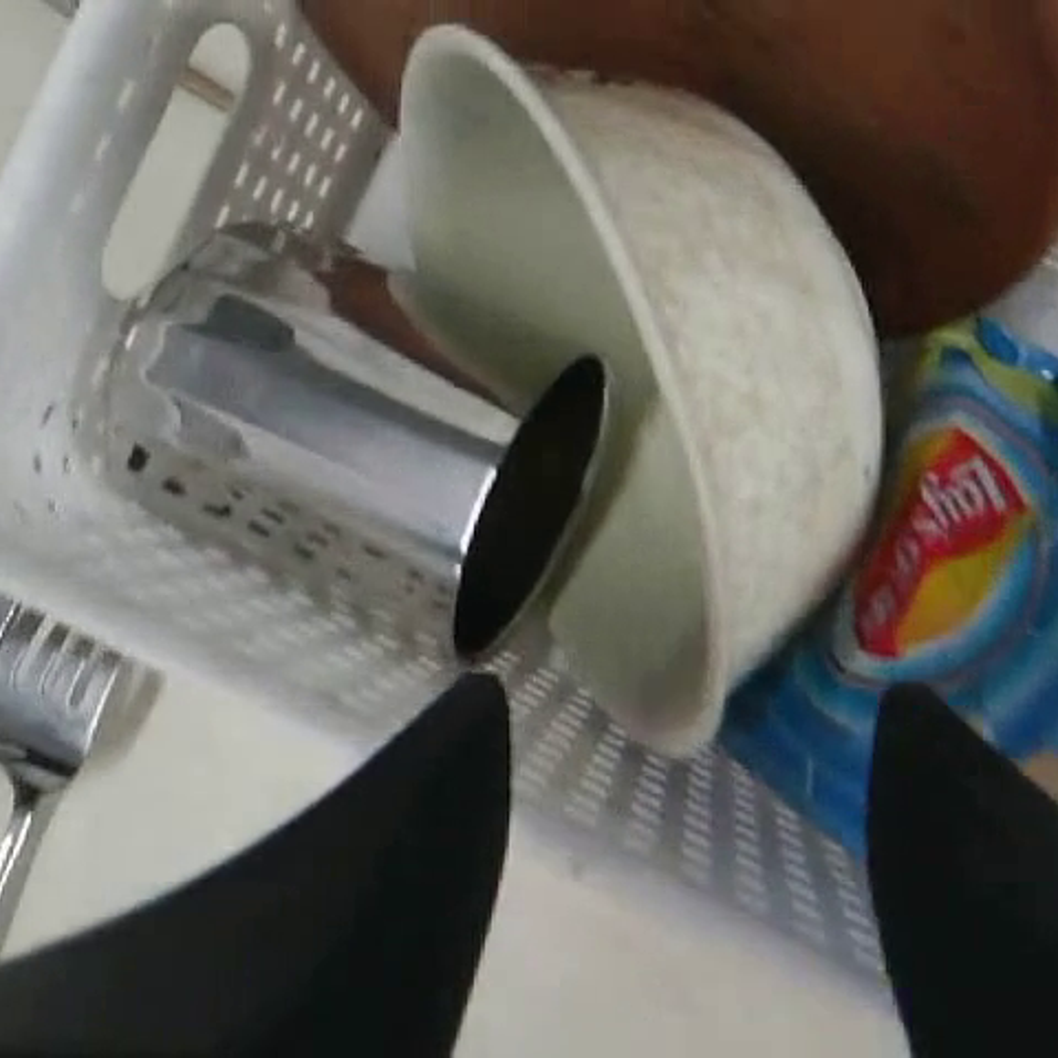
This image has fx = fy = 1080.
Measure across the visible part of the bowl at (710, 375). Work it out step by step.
True size ≈ 8.6 cm
Opposite edges: (523, 66), (785, 630)
Size in pixels = √((785 − 523)² + (630 − 66)²) = 622 px
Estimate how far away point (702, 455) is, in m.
0.131
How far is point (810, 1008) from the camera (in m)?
0.245
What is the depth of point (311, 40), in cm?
20.3
